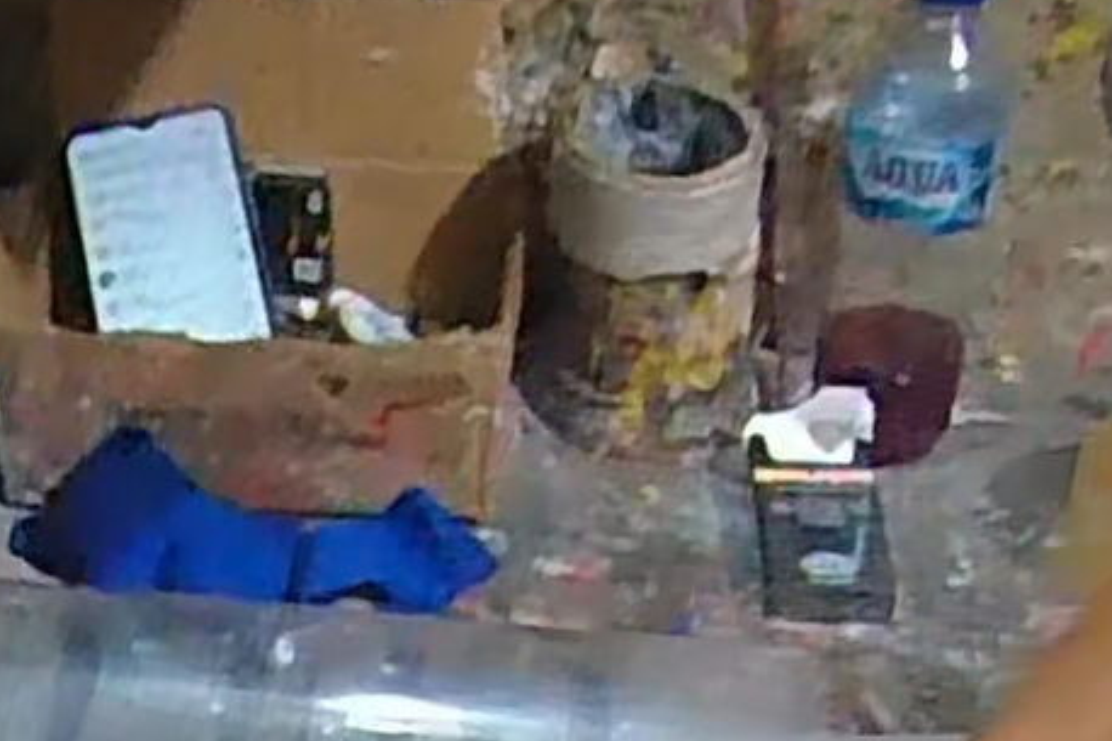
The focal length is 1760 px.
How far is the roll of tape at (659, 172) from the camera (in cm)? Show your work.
Edge pixels: (546, 180), (763, 180)
Physical size ≈ 9.4 cm
Apparent size = 763 − 546 = 217 px
Distance = focal length × physical size / apparent size = 1760 × 9.4 / 217 = 76.2 cm
